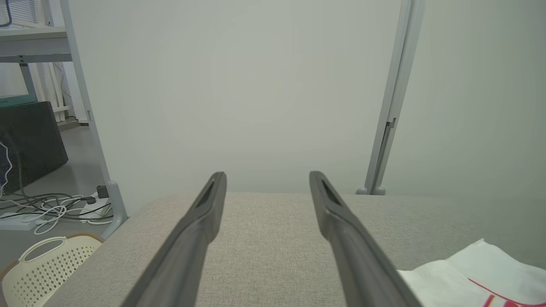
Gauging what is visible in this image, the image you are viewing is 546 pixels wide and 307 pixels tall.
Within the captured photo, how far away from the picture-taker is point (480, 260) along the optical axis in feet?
0.940

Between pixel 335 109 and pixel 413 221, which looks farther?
pixel 335 109

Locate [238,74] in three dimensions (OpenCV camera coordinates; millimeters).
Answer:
(-106, -277, 645)

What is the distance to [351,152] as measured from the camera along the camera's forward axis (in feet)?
2.422

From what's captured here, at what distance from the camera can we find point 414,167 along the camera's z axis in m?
0.765

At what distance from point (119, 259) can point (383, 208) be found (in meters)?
0.479

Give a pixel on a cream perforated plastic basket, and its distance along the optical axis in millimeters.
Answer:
[47,264], 598 millimeters

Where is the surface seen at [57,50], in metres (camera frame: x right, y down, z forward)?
(-0.725, -0.384, 0.659)

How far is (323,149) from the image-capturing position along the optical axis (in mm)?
736

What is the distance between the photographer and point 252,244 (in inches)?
12.73

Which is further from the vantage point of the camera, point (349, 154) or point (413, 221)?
point (349, 154)

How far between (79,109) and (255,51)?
3353mm

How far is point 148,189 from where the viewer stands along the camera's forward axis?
80.3 centimetres

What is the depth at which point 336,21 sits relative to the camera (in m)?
0.586

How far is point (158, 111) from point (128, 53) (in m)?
0.185

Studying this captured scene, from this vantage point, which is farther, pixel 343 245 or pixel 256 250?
pixel 256 250

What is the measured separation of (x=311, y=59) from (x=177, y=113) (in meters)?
0.461

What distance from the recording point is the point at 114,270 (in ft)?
0.936
